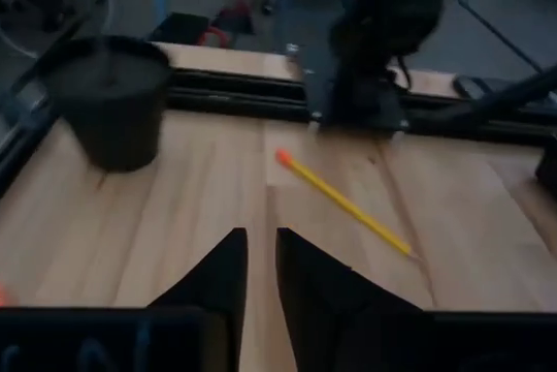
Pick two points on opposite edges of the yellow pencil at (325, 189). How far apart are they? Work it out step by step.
Physical span ≈ 16.9 cm
Edge pixels: (277, 152), (410, 254)
Apparent span = √((410 - 277)² + (254 - 152)²) = 168 px
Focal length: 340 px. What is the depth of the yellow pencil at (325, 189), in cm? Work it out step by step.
Depth = focal length · physical span / apparent span = 340 · 16.9 / 168 = 34.2 cm
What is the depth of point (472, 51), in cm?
261.7
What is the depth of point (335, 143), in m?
0.41
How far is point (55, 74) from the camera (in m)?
0.30
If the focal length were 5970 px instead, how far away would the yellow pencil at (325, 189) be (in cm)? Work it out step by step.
Depth = focal length · physical span / apparent span = 5970 · 16.9 / 168 = 600.6 cm
